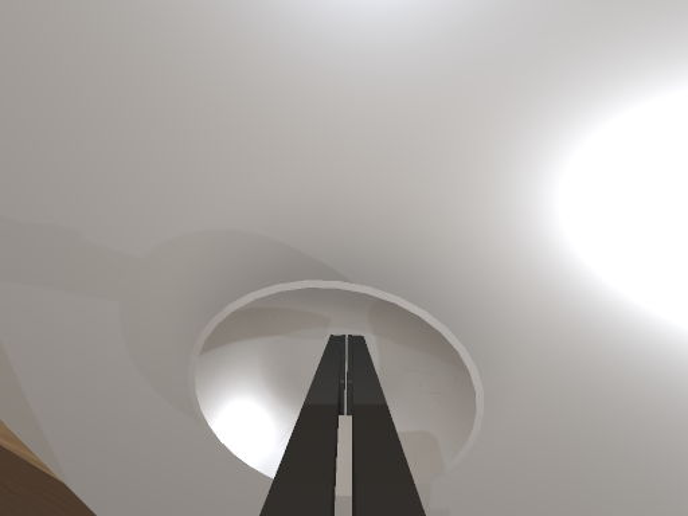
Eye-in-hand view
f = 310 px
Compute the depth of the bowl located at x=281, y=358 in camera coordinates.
It's about 0.16 m away.
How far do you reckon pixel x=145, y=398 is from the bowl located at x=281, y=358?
Looks like 0.10 m.
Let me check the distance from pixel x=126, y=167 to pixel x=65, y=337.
They're about 0.11 m apart.
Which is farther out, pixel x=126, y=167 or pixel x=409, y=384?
Pixel x=409, y=384 is deeper.
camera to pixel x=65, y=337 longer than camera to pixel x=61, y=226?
Yes.
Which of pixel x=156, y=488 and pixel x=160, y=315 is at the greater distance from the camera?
Pixel x=156, y=488 is further.
